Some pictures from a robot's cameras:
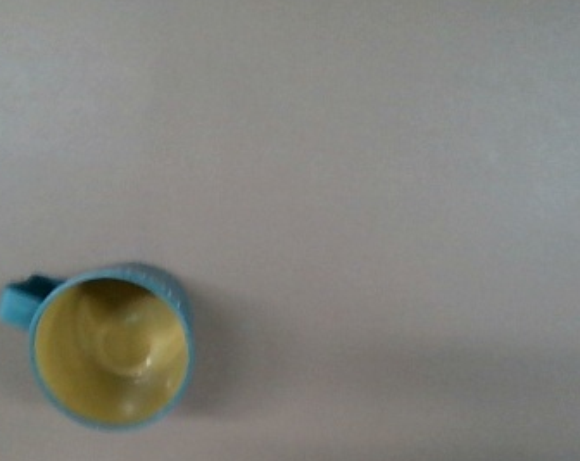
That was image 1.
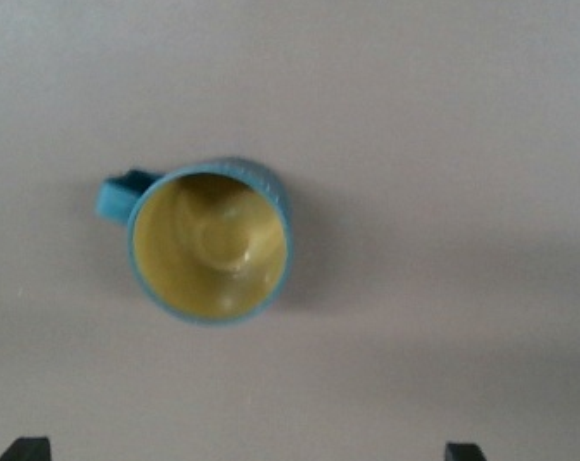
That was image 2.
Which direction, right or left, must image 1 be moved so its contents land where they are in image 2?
right
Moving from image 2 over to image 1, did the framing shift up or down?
up
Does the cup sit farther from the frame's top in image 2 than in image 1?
no
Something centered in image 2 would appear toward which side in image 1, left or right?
left
